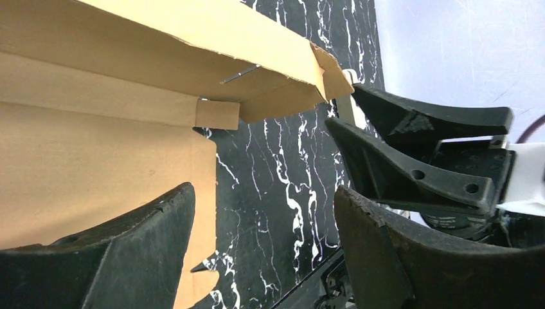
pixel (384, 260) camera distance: 86 mm.
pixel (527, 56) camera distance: 489 mm.
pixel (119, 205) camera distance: 210 mm.
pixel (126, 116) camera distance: 217 mm.
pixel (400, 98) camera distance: 235 mm.
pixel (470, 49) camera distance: 537 mm.
